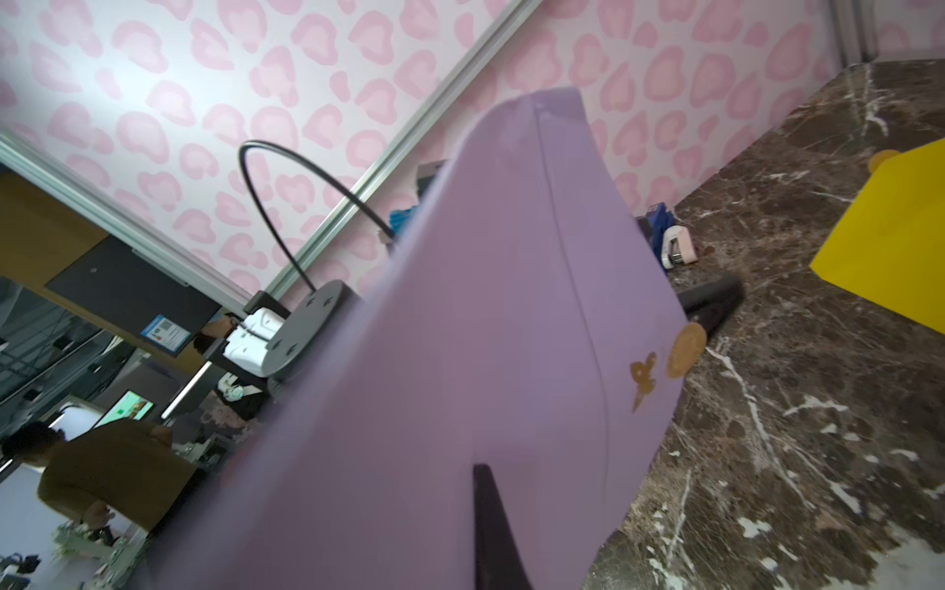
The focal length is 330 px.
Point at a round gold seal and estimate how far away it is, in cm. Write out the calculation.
Pixel: (685, 353)
Edge pixels: (672, 378), (699, 324)
Span in the image = √((699 − 672)² + (378 − 324)²) = 60 px
True span ≈ 2.6 cm
Depth = focal length × true span / span in the image = 330 × 2.6 / 60 = 14.3 cm
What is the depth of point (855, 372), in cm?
29.7
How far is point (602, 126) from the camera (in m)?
0.559
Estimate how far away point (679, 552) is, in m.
0.309
